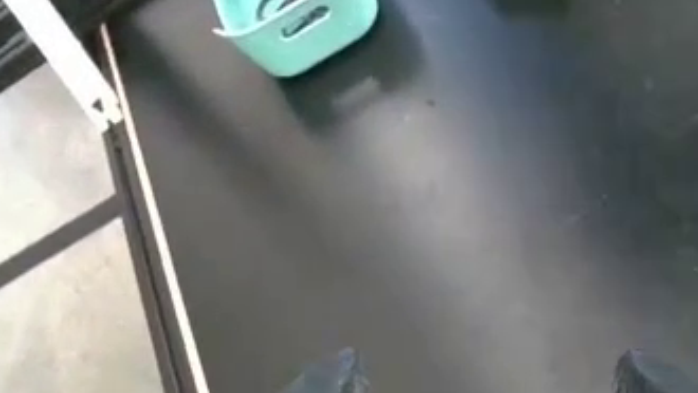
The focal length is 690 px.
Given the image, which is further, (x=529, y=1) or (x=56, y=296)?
(x=56, y=296)

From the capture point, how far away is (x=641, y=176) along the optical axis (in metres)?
0.340

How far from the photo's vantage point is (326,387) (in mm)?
87

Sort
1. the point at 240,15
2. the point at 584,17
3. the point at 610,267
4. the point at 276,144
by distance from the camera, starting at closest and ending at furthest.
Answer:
1. the point at 610,267
2. the point at 584,17
3. the point at 276,144
4. the point at 240,15

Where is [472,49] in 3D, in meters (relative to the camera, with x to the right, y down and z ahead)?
(0.076, -0.089, 0.425)

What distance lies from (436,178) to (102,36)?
1.090 feet

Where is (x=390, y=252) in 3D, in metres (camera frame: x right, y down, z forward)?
(0.024, 0.031, 0.385)

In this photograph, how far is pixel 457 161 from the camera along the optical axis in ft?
1.290

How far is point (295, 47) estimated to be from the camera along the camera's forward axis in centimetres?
44.7

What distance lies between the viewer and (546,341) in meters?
0.323

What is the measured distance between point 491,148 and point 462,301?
0.091 meters

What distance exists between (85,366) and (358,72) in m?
1.311

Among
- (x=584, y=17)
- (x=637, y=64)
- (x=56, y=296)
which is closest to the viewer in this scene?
(x=637, y=64)

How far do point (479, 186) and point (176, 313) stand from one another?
0.654ft

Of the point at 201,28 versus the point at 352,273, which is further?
the point at 201,28

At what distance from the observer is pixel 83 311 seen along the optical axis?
1.626 m

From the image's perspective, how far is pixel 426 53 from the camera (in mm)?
440

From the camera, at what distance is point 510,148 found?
382 mm

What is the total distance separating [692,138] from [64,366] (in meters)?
1.526

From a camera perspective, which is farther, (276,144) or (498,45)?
(276,144)

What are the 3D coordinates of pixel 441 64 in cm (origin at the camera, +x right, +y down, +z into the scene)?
(5.8, -8.0, 43.1)

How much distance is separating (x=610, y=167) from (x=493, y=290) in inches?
3.48

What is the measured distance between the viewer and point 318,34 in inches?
17.44
